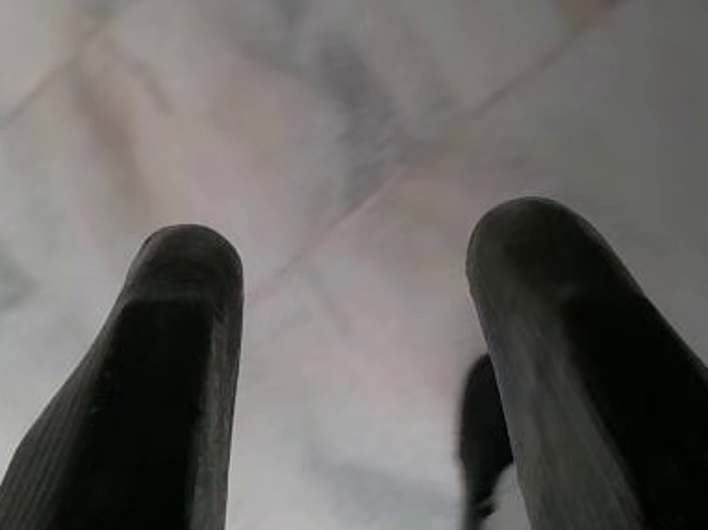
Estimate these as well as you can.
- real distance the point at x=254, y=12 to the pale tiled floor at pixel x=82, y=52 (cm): 16
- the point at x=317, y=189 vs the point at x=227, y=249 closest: point at x=227, y=249
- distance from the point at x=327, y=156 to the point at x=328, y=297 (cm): 12
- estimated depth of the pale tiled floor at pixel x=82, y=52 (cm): 67
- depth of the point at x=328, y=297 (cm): 66
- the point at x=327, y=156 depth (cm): 66
